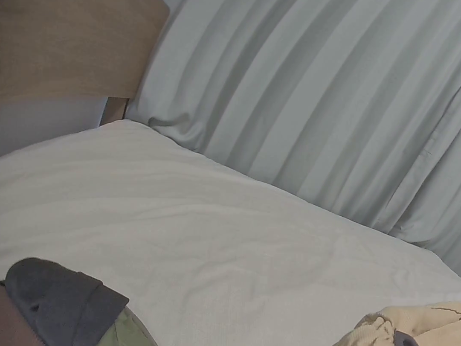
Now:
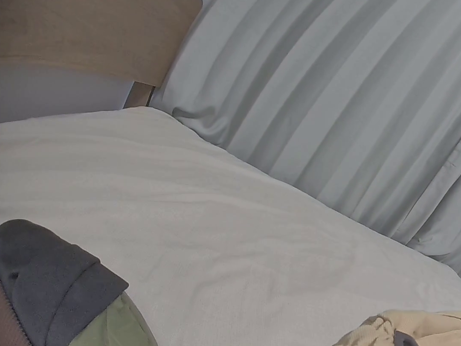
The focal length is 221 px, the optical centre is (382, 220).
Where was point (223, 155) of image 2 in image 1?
[202, 161]
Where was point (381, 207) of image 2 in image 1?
[360, 199]
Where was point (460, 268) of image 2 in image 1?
[443, 253]
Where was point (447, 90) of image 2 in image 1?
[420, 79]
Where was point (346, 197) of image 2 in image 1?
[325, 192]
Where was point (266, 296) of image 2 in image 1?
[248, 297]
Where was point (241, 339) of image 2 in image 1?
[228, 336]
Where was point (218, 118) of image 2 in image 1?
[193, 124]
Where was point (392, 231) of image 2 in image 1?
[374, 221]
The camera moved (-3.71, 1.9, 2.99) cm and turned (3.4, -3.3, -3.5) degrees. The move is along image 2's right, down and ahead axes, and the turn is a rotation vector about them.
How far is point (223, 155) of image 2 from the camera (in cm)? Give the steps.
Match in image 1: (202, 161)
Lens distortion: too large to triangulate
Depth: about 68.5 cm
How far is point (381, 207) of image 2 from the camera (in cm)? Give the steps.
Match in image 1: (360, 199)
Lens distortion: small
Without the rotation = (360, 199) rotated by (-3.4, 3.3, 3.5) degrees = (374, 211)
Disparity in x = 374 - 381 = -7 px, too small to triangulate
Depth: about 123.1 cm
